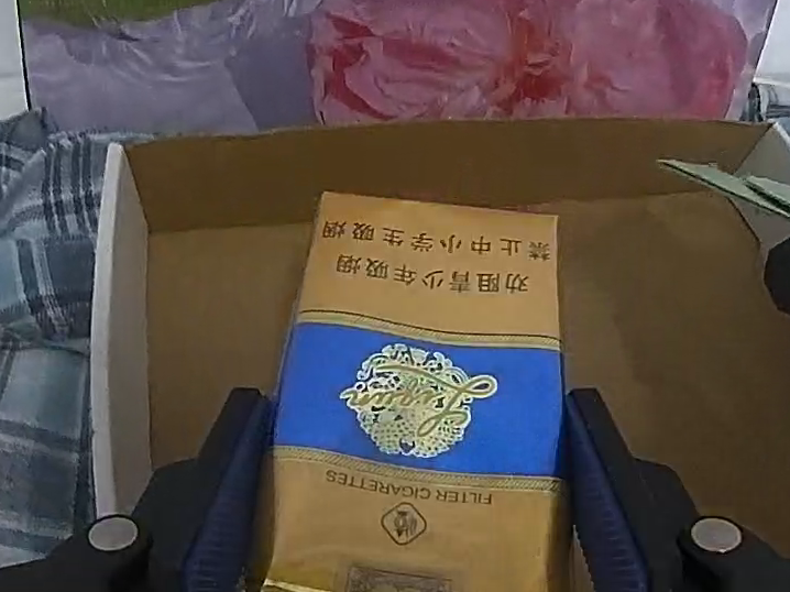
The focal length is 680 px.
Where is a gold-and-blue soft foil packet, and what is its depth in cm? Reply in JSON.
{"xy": [415, 472], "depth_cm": 10.3}
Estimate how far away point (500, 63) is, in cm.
24.3
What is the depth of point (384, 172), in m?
0.206
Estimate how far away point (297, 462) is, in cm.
10.2
